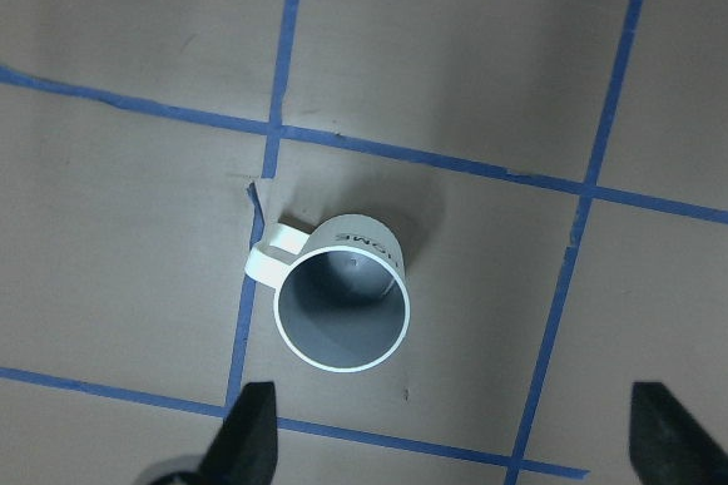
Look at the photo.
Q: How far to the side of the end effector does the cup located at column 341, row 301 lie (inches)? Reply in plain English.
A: Approximately 2.5 inches to the left.
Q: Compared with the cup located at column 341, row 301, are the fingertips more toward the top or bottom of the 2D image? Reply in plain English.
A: The fingertips are closer to the bottom edge than the cup located at column 341, row 301.
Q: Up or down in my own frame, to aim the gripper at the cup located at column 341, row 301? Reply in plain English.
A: Move down.
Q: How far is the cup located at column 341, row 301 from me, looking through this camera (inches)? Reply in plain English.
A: I'd estimate 17.7 inches.
